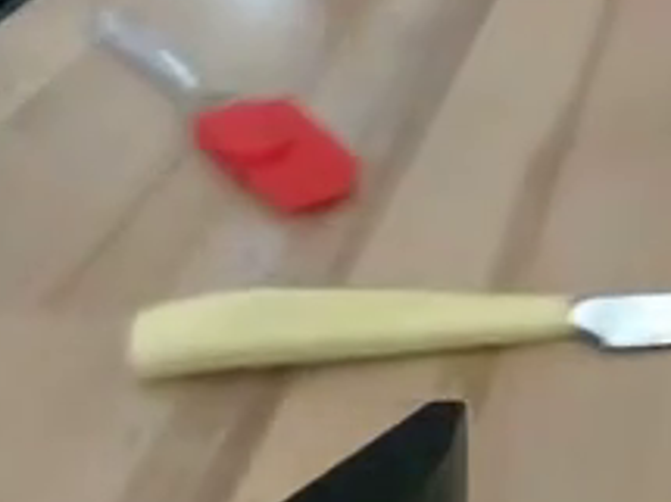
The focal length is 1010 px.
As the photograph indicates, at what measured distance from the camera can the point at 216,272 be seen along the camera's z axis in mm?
292

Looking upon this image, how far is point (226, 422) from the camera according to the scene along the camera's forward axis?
248mm

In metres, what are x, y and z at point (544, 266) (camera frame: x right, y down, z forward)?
(0.058, 0.004, 0.274)

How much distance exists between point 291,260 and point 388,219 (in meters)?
0.03

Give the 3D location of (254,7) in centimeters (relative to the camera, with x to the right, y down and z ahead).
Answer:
(-3.0, -9.6, 41.6)

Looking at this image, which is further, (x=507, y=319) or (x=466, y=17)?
(x=466, y=17)

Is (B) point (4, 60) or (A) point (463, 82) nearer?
(A) point (463, 82)

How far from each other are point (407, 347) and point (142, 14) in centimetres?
22.4

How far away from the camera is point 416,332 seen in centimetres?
25.0

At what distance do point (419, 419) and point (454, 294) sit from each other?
160 millimetres

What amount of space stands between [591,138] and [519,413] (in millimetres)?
118

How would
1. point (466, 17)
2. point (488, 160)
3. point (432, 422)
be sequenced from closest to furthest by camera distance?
point (432, 422) < point (488, 160) < point (466, 17)

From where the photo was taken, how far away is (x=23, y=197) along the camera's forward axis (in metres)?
0.33

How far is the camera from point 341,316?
25.2cm

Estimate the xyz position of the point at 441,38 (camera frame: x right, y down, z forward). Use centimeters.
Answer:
(4.1, -8.0, 38.1)

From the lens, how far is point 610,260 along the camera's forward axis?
27.3cm

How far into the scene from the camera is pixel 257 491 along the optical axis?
231 millimetres

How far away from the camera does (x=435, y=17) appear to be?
1.294 ft

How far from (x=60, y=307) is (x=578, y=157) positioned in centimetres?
15.6

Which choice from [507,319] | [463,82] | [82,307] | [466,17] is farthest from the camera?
[466,17]

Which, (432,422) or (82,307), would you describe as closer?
(432,422)

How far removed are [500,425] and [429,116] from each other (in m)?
0.14

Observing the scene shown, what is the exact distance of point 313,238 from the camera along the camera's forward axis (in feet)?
0.98
